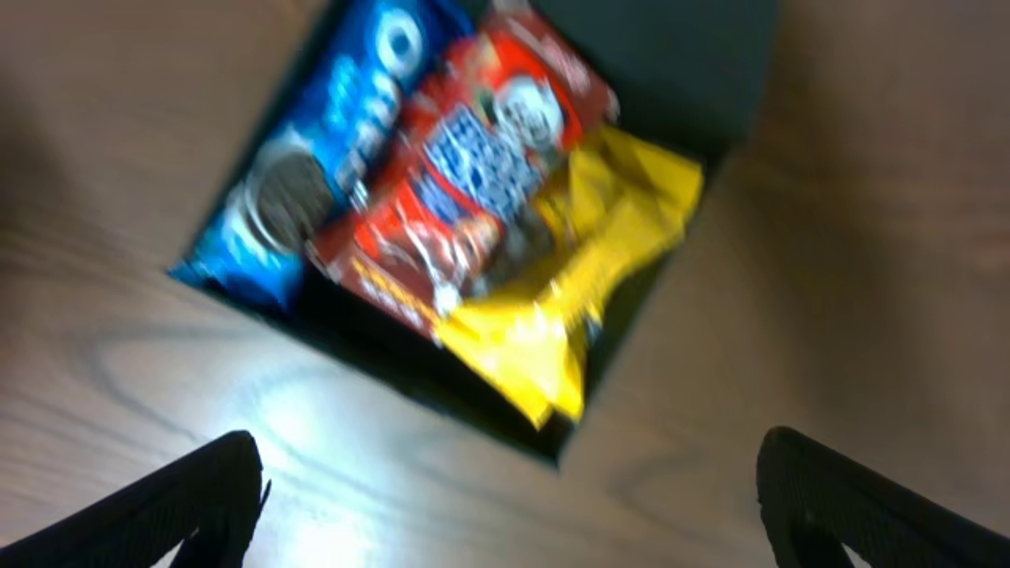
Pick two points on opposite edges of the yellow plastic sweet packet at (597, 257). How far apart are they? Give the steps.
True span ~ 13.5 cm
Endpoints: (496, 386), (677, 155)
Span in the image = sqrt((677 - 496)**2 + (386 - 155)**2) = 293 px
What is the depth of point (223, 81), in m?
0.290
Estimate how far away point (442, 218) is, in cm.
22.0
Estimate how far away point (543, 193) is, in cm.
23.7
